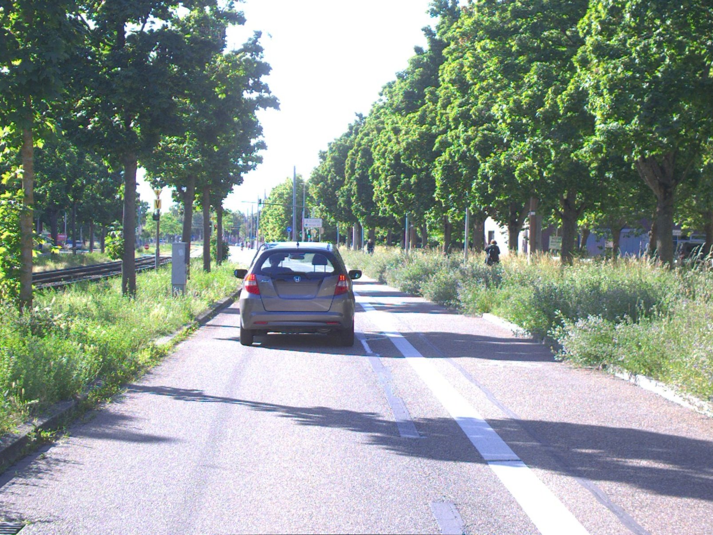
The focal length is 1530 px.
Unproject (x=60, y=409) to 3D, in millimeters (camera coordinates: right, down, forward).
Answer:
(-2445, 1162, 12586)

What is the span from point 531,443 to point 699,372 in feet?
9.35

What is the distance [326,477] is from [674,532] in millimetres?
2647

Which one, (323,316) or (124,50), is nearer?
(323,316)

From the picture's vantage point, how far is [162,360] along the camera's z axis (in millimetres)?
18567

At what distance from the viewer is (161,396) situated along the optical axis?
48.5 ft

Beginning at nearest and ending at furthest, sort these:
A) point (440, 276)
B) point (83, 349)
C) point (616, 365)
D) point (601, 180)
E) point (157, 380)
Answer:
1. point (83, 349)
2. point (157, 380)
3. point (616, 365)
4. point (440, 276)
5. point (601, 180)

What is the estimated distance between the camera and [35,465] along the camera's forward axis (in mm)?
10534

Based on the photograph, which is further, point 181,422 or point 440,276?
point 440,276

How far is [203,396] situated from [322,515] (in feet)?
20.7

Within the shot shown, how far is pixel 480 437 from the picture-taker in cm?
1214

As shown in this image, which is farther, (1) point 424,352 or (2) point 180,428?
(1) point 424,352

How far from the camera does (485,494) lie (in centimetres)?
948

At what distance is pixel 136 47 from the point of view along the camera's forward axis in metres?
29.0

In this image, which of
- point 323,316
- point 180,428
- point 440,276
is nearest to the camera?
point 180,428

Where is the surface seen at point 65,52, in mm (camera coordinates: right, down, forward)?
(-3202, -2349, 16739)

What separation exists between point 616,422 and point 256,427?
3100 mm

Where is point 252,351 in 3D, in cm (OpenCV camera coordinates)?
(-143, 114, 2089)

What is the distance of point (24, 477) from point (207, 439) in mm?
2093

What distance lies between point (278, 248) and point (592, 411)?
27.5 ft

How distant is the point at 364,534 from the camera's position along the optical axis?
8085 mm

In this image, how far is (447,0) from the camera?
7756 centimetres

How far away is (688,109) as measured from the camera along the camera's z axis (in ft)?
97.6
